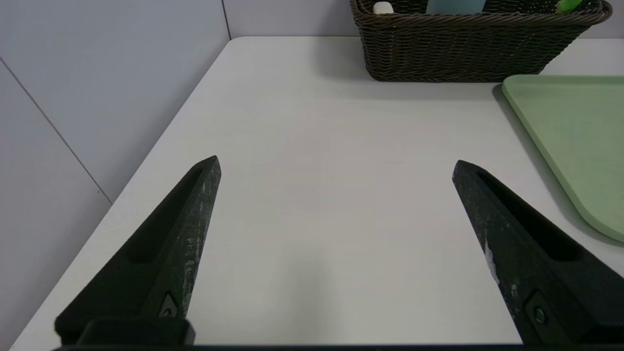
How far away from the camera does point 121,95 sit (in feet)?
1.080

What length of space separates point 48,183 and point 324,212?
0.754 feet

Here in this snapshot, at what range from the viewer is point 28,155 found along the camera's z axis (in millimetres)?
235

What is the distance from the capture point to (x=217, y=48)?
55.4cm

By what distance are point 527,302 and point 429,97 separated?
1.240ft

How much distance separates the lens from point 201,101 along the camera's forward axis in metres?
0.432

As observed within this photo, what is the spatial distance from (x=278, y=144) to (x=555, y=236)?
0.299 m

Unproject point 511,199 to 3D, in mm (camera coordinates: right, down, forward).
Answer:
(61, 7, 95)

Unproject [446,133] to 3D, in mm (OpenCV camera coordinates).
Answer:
(155, -50, 360)

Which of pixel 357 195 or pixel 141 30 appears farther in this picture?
pixel 141 30

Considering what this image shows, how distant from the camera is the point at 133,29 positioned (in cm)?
34.0

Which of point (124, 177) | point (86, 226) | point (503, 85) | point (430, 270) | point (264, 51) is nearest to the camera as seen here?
point (430, 270)

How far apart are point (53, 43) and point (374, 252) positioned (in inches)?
12.09

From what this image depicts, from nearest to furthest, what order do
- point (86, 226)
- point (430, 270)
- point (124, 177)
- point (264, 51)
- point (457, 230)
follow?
point (430, 270)
point (457, 230)
point (86, 226)
point (124, 177)
point (264, 51)

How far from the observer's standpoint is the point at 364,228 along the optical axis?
27.1 centimetres

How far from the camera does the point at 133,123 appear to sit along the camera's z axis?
35.2 cm

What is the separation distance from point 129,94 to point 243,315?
0.887ft

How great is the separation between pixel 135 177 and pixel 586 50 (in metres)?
0.685

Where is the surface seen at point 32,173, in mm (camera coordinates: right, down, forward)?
(-215, -3, 239)

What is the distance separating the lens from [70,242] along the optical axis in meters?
0.277

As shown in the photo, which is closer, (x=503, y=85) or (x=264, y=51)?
(x=503, y=85)

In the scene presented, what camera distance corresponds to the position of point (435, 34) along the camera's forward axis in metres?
0.376
